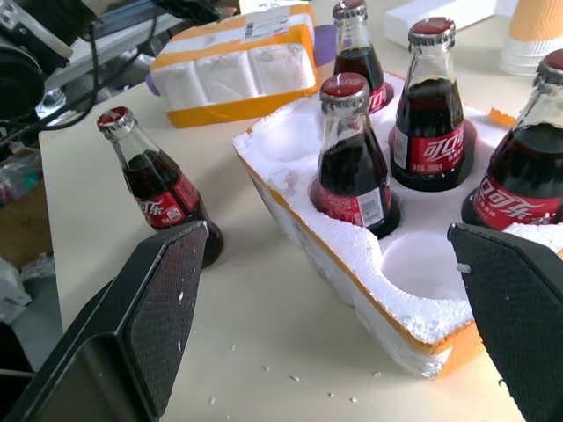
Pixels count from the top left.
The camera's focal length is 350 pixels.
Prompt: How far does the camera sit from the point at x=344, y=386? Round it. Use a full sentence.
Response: The point at x=344, y=386 appears at a camera distance of 0.25 m.

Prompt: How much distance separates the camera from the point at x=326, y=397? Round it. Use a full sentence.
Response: The z-distance from the camera to the point at x=326, y=397 is 0.25 m.

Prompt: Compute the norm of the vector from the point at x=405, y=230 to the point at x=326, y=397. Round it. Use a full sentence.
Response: distance from the point at x=405, y=230 to the point at x=326, y=397 is roughly 0.14 m

